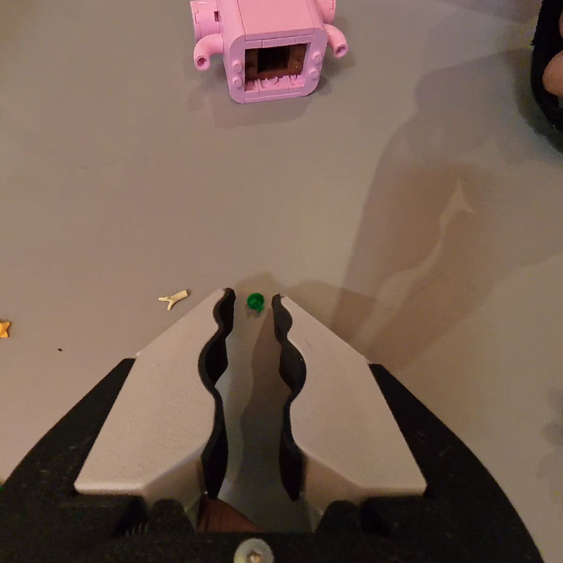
Tell me the distance between the camera and the tan twig at 173,298. In m, please.
Answer:
0.154
Tell me the distance between the camera and the spot at 510,537. In m, please.
Answer:
0.054
Tell me the distance between the camera and the spot at 556,33. In m, please.
Answer:
0.179
Tell me the distance between the camera and the spot at 369,432. In m, please.
Answer:
0.072
Tell me the distance between the camera and the spot at 67,433. In m, please.
Answer:
0.066
Tell me the distance between the camera and the spot at 283,409. In m, please.
Answer:
0.141
If I drew a straight line from the spot at 6,167 to the tan twig at 173,298, how long would it be (m)?
Answer:
0.111
Distance, the spot at 283,409 to the spot at 510,537 (m)?
Answer:
0.096
